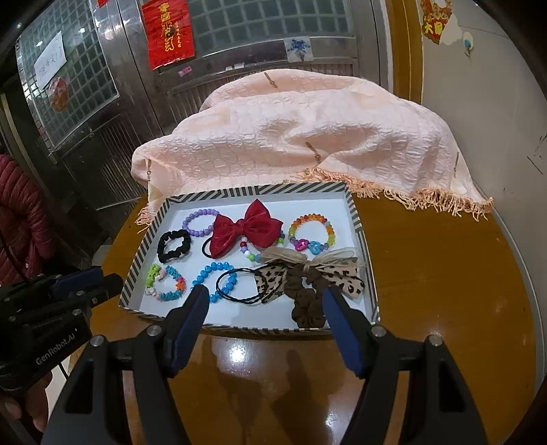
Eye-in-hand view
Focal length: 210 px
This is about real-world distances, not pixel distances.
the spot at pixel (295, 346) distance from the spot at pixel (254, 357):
2 inches.
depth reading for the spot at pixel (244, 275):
11 inches.
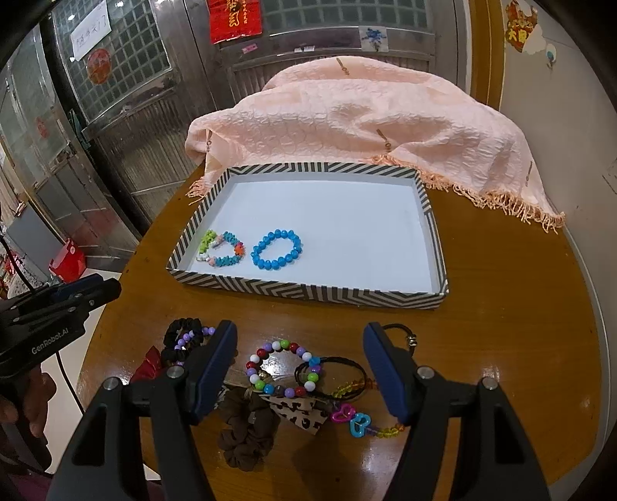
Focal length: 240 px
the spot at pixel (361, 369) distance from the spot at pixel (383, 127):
16 inches.
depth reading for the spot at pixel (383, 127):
14 inches.
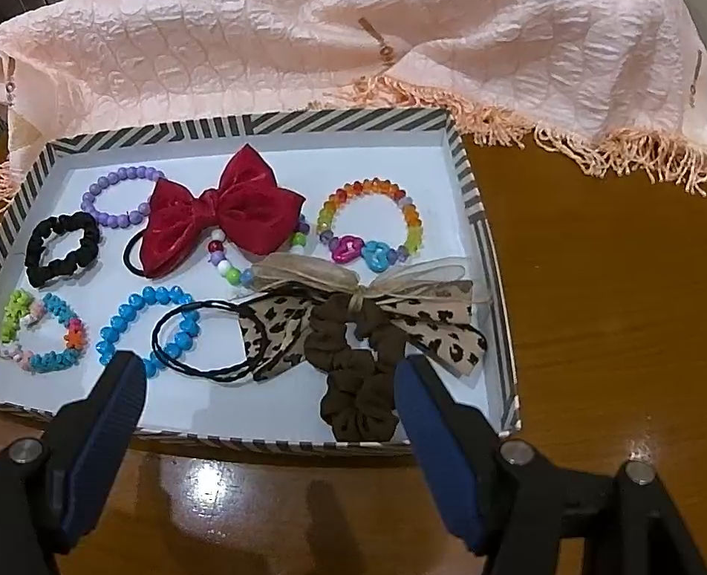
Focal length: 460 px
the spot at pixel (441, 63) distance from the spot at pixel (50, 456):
15 inches.
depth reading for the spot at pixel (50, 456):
3 inches.
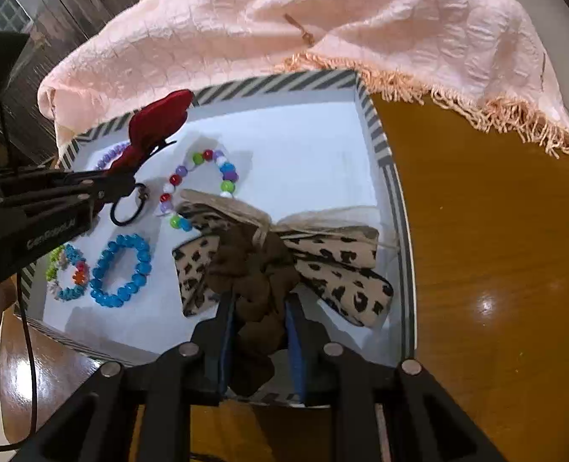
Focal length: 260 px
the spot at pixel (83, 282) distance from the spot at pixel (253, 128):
8 inches.
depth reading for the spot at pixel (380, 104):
8 inches.
